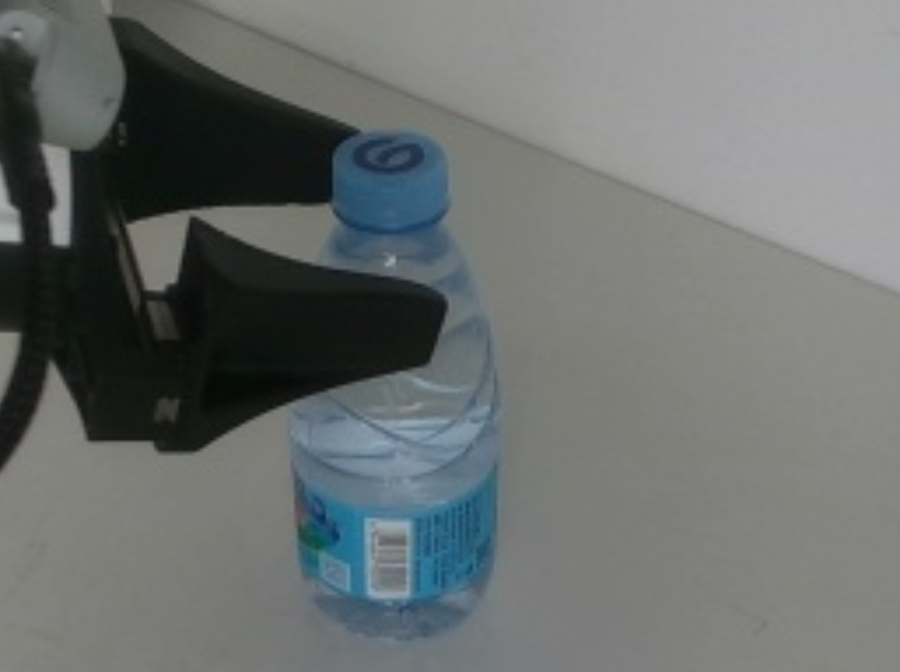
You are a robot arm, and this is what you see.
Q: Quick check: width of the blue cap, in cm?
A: 3.0
